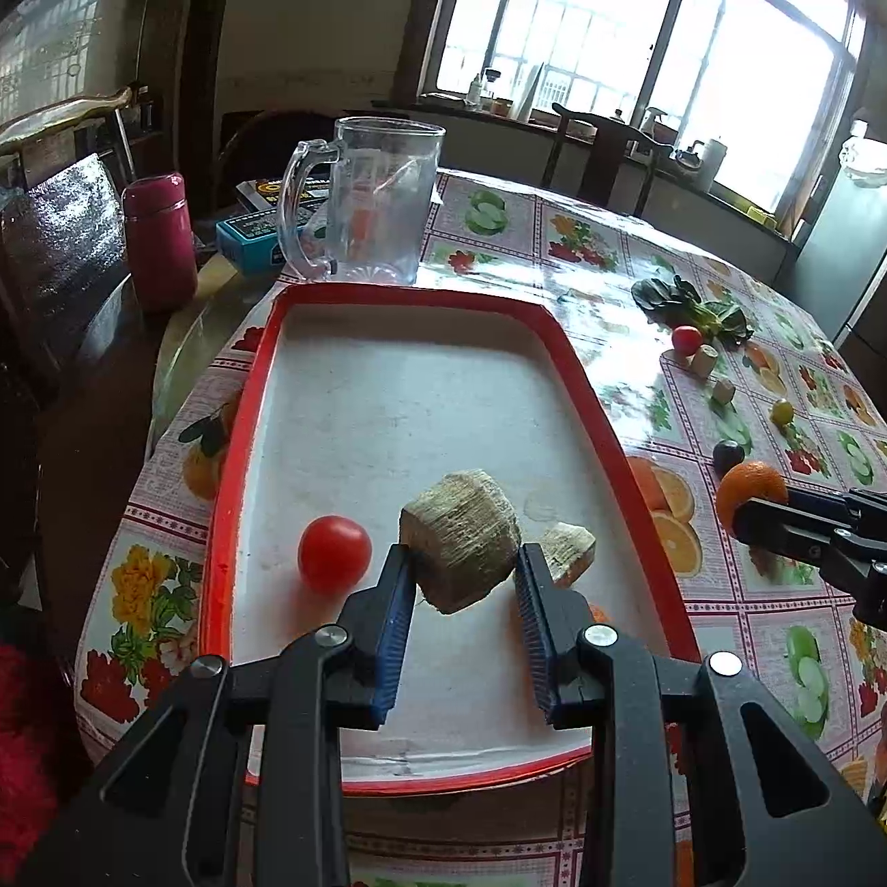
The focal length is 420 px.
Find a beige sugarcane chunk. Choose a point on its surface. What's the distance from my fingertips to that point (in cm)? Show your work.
Where the fingertips would meet: at (462, 557), depth: about 13.1 cm
Beige sugarcane chunk: at (459, 528), depth: about 10.9 cm
Ahead = object depth - fingertip depth = 10.9 - 13.1 = -2.2 cm
Right of the fingertips: about -0.1 cm
Down from the fingertips: about -1.4 cm
Total distance = sqrt(ahead^2 + right^2 + down^2) = sqrt((-2.2)^2 + (-0.1)^2 + (-1.4)^2) = 2.6 cm
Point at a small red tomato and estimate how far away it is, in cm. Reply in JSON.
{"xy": [334, 546], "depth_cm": 16.2}
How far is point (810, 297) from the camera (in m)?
1.233
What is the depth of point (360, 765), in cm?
12.7
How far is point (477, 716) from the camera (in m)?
0.150
